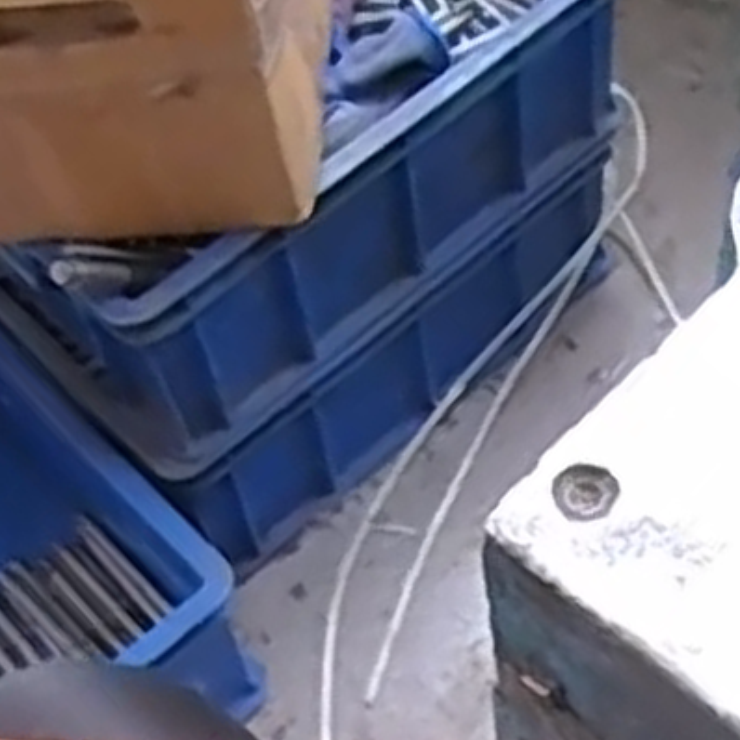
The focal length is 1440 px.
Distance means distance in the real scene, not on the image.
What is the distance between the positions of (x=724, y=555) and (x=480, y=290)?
1.737ft

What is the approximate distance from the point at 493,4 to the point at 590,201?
0.520 ft

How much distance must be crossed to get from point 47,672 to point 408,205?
470mm

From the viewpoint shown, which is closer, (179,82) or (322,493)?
(179,82)

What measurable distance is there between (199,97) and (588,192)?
374 millimetres

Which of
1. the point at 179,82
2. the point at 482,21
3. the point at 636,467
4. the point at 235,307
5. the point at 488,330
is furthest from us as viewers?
the point at 488,330

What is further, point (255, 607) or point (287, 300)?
point (255, 607)

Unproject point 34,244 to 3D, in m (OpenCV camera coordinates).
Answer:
(-0.183, -0.069, 0.795)

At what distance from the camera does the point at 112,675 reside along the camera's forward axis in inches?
17.63

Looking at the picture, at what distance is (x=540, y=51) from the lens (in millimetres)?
860

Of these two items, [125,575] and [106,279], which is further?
[125,575]

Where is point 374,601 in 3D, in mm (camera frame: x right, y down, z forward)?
(3, 152, 959)

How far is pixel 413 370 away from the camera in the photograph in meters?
0.981

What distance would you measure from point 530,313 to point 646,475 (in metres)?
0.540

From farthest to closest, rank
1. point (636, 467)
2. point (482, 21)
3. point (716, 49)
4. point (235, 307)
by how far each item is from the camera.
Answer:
point (716, 49) > point (482, 21) > point (235, 307) > point (636, 467)

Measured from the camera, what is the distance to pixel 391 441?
1.018 meters

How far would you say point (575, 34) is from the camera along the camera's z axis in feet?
2.885

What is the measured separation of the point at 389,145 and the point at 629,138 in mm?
256

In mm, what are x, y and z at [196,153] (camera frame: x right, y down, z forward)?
(-88, -110, 731)

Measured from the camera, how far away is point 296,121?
0.734 metres

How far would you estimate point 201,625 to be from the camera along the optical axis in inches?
31.39

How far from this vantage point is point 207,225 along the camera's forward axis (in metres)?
0.773

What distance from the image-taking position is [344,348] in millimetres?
897
